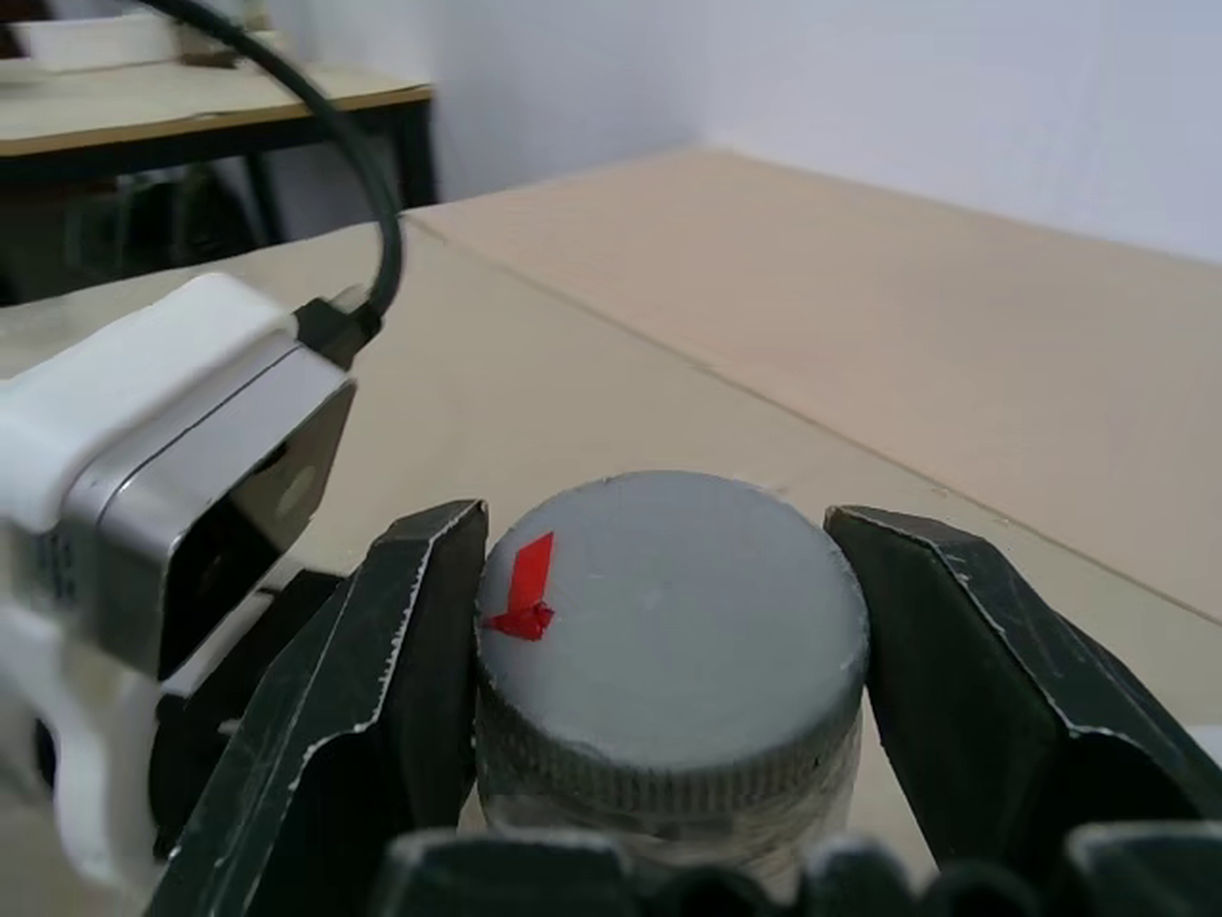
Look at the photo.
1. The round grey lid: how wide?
Somewhere near 4.3 cm.
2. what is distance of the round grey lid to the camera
About 8.0 cm.
